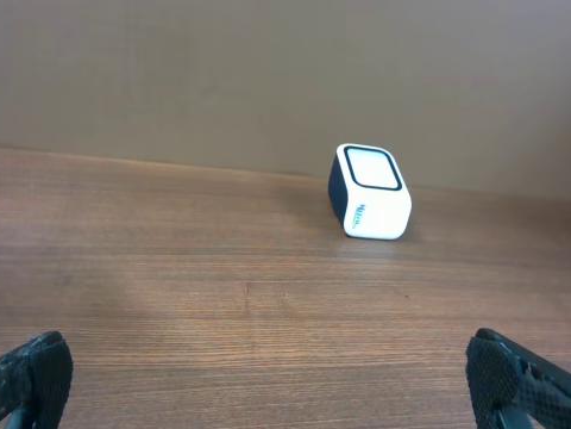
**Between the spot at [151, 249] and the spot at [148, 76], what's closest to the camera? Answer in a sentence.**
Of the spot at [151, 249] and the spot at [148, 76], the shallower in depth is the spot at [151, 249].

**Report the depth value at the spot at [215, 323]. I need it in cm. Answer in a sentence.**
The camera sees the spot at [215, 323] at a depth of 33.7 centimeters.

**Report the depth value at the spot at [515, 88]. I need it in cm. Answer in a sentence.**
The spot at [515, 88] has a depth from the camera of 64.8 centimeters.

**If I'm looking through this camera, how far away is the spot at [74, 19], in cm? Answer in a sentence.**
The camera is separated from the spot at [74, 19] by 47.6 centimeters.

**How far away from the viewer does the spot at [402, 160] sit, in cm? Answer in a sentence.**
In camera coordinates, the spot at [402, 160] has a depth of 68.2 centimeters.

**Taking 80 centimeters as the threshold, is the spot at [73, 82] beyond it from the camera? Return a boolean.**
False

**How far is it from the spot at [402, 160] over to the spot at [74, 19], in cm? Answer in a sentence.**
Taking depth into account, the spot at [402, 160] and the spot at [74, 19] are 53.7 centimeters apart.

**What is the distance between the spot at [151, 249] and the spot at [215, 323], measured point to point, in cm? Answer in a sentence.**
Measured in 3D, the distance from the spot at [151, 249] to the spot at [215, 323] is 12.3 centimeters.

